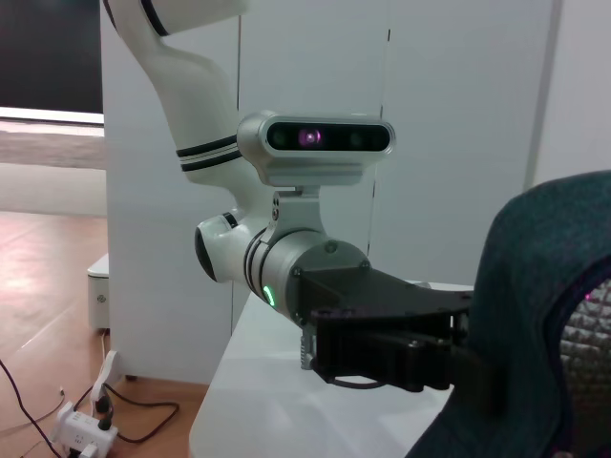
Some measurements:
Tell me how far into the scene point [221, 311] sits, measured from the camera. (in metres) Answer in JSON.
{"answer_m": 1.61}
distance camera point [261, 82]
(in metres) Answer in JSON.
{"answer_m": 1.39}
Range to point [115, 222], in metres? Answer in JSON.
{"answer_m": 1.60}
